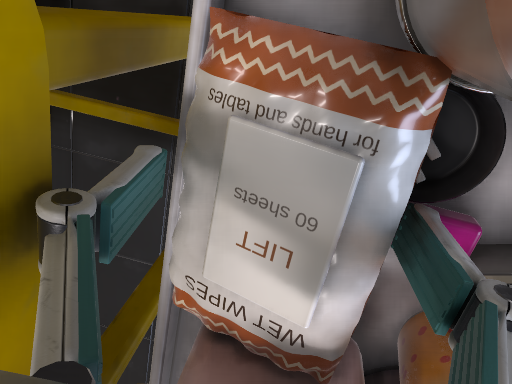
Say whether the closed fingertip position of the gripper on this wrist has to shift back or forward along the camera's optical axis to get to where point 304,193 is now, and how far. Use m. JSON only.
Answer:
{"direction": "back", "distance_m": 0.029}

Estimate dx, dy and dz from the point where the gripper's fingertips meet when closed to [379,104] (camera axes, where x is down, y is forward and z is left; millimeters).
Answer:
(-37, -42, -30)

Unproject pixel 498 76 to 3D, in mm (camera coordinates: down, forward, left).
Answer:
(-24, 81, -51)

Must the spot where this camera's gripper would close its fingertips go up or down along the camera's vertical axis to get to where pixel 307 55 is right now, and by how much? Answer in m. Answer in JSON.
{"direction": "up", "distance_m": 0.056}

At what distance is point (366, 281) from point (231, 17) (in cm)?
12.2

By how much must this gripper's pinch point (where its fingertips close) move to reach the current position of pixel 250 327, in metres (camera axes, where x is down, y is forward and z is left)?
(0.057, 0.011, 0.014)

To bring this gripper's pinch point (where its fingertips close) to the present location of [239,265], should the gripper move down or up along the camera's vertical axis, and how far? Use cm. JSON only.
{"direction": "down", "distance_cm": 2.4}

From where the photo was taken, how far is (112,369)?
15.32 inches

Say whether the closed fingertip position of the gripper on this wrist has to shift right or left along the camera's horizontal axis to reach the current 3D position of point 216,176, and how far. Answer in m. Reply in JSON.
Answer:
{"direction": "left", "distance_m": 0.029}

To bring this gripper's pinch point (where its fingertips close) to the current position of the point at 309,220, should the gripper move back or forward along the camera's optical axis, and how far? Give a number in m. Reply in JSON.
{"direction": "back", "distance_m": 0.027}

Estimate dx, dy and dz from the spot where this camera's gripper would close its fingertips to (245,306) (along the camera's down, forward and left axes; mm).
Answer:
(46, 7, 17)

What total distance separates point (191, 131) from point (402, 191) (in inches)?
3.53

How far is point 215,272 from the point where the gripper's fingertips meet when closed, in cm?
4.2

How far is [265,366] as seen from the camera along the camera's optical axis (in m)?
0.193

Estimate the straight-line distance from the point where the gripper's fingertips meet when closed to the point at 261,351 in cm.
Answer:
7.5

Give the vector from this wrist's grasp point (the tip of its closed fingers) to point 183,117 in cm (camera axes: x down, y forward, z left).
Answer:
(-4.2, 0.6, 4.5)

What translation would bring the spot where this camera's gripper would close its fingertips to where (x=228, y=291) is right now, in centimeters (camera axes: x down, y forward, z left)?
(3.9, 0.8, 2.5)

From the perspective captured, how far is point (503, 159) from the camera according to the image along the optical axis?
0.594ft

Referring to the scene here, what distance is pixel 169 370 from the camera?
274mm

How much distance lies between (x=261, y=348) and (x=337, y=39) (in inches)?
5.64
